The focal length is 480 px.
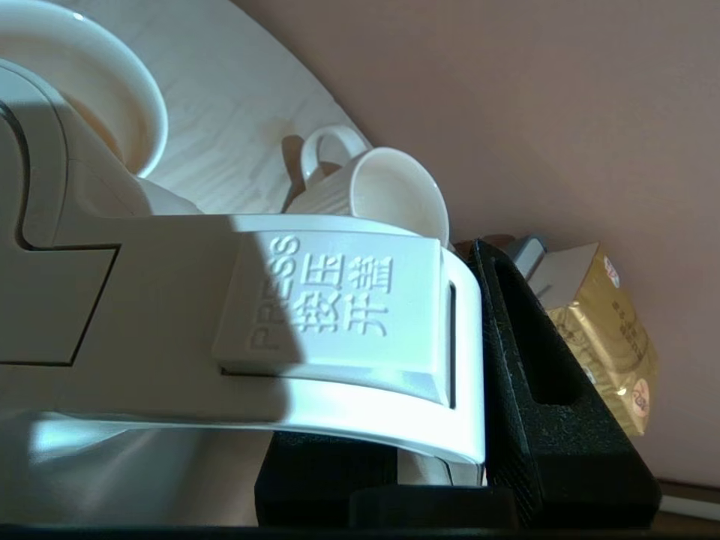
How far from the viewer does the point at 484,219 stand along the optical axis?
1.555ft

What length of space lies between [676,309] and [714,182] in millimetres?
150

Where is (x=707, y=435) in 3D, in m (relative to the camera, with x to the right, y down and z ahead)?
(0.419, 0.199, 0.551)

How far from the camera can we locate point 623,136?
1.128 ft

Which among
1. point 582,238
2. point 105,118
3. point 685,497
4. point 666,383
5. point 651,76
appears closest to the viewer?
point 105,118

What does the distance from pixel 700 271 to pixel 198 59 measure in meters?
0.442

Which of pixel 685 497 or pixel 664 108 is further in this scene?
pixel 685 497

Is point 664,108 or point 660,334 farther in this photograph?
point 660,334

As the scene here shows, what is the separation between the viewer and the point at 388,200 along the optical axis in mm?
367

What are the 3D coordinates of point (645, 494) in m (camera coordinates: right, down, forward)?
(0.039, 0.031, 0.063)

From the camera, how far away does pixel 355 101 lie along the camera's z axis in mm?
441

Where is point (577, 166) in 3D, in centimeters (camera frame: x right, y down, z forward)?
(17.7, -8.4, 38.1)

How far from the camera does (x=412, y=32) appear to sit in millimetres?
365

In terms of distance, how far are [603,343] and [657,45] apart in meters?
0.215

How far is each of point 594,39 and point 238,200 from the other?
0.269m

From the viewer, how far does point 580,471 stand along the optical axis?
0.217ft

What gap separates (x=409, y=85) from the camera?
402 mm

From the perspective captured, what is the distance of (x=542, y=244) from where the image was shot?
18.08 inches

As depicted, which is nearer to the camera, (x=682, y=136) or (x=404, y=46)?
(x=682, y=136)

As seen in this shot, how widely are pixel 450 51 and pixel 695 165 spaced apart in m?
0.198

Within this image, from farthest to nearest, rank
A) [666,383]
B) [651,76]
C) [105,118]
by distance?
[666,383] > [651,76] > [105,118]

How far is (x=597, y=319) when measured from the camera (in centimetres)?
37.0

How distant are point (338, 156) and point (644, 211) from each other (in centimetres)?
25.1
